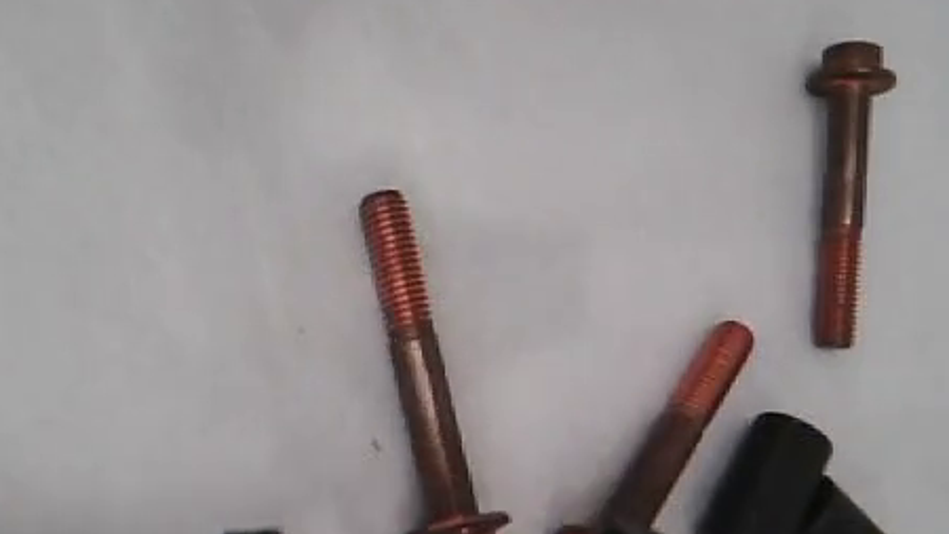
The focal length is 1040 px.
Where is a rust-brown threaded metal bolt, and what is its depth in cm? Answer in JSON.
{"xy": [853, 74], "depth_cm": 23.6}
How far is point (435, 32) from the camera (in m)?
0.207
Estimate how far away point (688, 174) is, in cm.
23.0
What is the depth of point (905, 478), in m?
0.247
